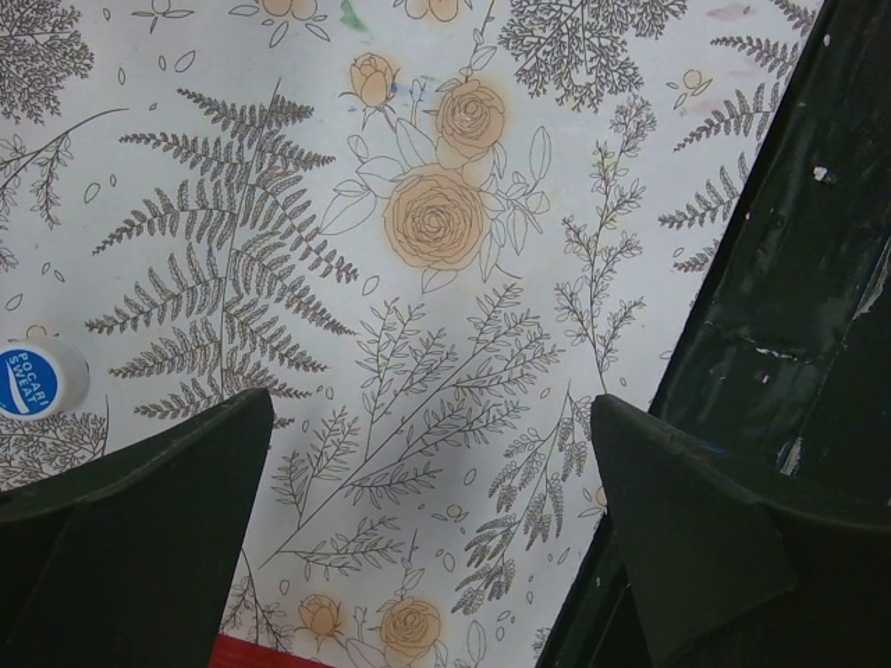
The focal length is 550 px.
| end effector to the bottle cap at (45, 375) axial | 0.032 meters |
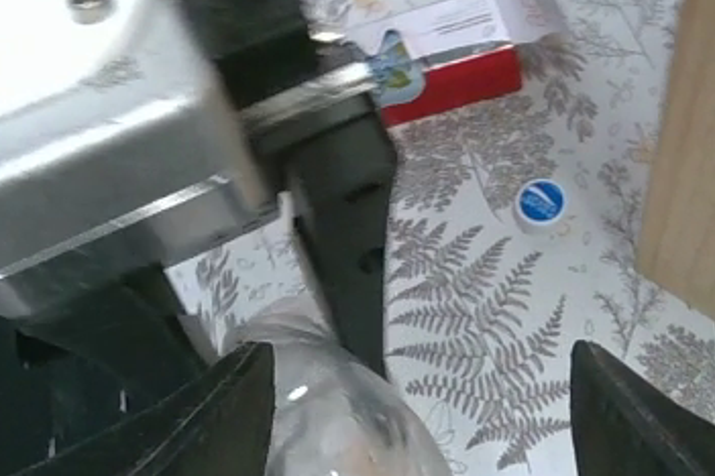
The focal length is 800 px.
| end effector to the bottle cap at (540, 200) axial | 0.229 meters |
